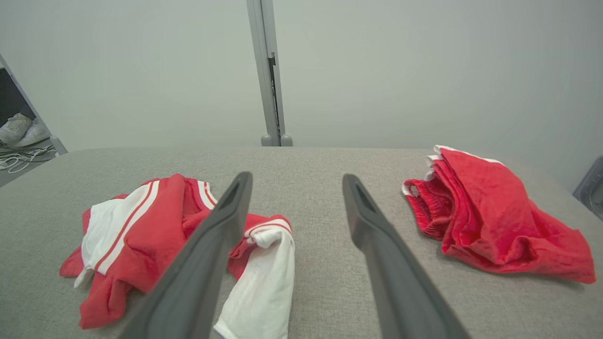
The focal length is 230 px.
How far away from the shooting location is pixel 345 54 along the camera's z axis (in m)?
0.611

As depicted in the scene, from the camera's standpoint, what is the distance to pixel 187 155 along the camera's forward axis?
46.9 centimetres

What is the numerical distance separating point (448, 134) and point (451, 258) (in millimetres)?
564

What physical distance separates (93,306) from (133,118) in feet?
2.770

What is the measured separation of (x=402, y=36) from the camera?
0.564 meters

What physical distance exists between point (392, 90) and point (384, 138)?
15.2cm

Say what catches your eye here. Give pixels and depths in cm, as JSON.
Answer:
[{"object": "red garment", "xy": [490, 217], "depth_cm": 22.6}]

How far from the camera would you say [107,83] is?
30.60 inches

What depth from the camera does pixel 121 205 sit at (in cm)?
27.5

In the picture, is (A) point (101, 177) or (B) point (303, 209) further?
(A) point (101, 177)

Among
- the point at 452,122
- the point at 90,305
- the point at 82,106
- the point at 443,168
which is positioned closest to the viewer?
the point at 90,305

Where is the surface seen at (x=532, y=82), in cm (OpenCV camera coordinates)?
(59.9, -21.7, 56.4)

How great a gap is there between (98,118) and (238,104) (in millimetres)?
596

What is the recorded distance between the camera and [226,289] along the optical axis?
0.229m

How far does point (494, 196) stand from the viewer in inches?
9.59

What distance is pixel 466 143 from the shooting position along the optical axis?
0.688 m

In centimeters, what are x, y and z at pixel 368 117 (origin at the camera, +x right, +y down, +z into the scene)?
(20.8, -15.1, 69.8)

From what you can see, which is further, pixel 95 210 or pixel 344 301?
pixel 95 210
